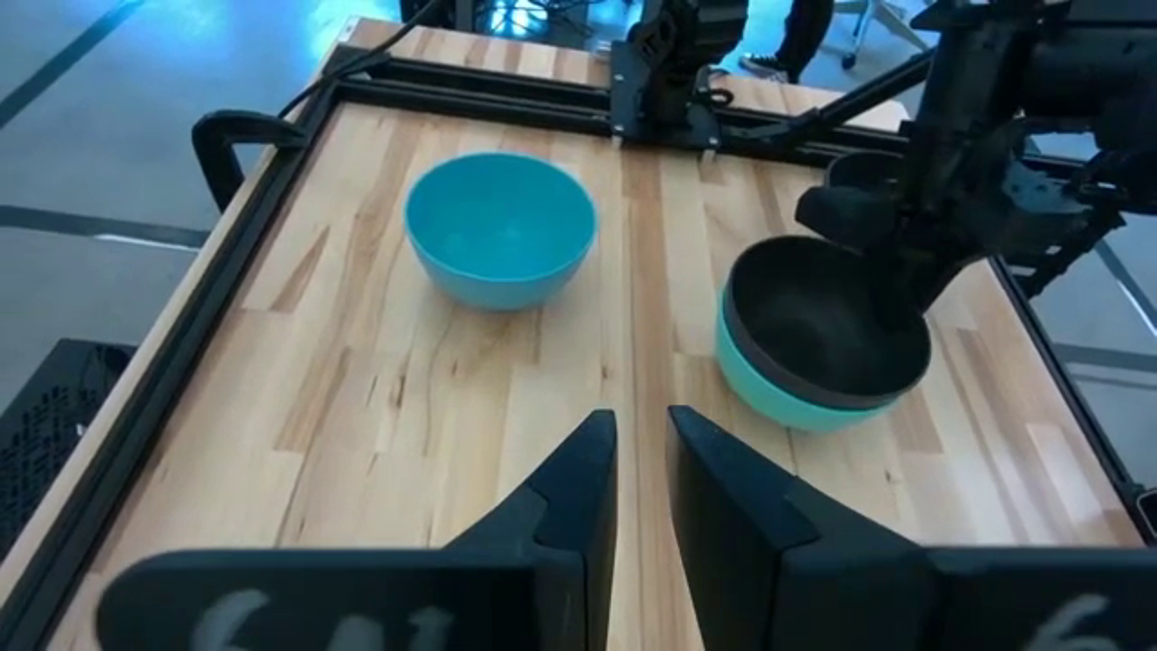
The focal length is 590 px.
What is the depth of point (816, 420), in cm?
41.3
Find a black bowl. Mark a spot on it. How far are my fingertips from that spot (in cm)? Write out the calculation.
Where the fingertips would meet: at (638, 434), depth ≈ 11.0 cm
Black bowl: at (828, 335), depth ≈ 46.6 cm
Forward = object depth - fingertip depth = 46.6 - 11.0 = 35.6 cm
Right of the fingertips ≈ 18.5 cm
Down from the fingertips ≈ -1.6 cm
Total distance = sqrt(forward^2 + right^2 + down^2) = sqrt(35.6^2 + 18.5^2 + (-1.6)^2) = 40.2 cm
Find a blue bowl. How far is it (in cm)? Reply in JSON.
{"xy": [499, 210], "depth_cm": 52.3}
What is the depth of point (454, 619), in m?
0.04
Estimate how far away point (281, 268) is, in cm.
49.2
